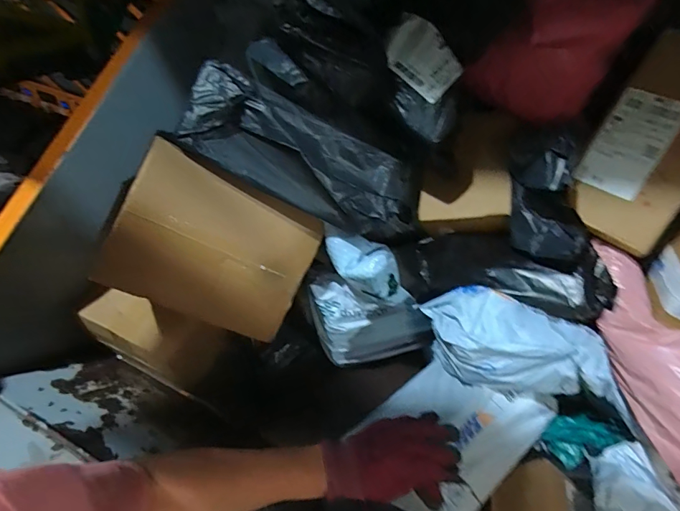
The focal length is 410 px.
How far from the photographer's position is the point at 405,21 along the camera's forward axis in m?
0.545

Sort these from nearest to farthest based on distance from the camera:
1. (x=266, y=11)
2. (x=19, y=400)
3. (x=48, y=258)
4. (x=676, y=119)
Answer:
(x=676, y=119)
(x=19, y=400)
(x=48, y=258)
(x=266, y=11)

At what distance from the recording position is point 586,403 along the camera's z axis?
1.947ft

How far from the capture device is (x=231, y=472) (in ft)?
1.372

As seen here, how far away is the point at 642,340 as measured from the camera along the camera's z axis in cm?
48.0

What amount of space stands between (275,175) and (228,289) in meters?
0.169

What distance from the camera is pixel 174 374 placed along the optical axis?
26.25 inches

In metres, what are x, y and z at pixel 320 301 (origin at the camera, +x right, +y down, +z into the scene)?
(-0.030, 0.071, 0.648)

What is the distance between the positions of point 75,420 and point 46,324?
0.186 meters

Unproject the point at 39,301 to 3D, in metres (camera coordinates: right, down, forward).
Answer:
(-0.478, 0.074, 0.658)

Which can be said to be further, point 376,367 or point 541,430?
point 376,367

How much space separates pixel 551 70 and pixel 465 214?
231 mm

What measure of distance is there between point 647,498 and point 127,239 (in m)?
0.679

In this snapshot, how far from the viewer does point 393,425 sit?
0.463 m

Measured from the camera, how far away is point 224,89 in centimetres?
51.4

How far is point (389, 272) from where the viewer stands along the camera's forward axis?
0.619 meters

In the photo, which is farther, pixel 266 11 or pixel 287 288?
pixel 266 11

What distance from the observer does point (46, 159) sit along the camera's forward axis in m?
0.562

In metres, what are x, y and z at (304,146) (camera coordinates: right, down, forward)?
(-0.045, -0.140, 0.528)

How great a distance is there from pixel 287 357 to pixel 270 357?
0.032m

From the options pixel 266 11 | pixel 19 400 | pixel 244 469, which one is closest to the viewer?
pixel 244 469

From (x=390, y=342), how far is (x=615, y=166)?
1.455ft
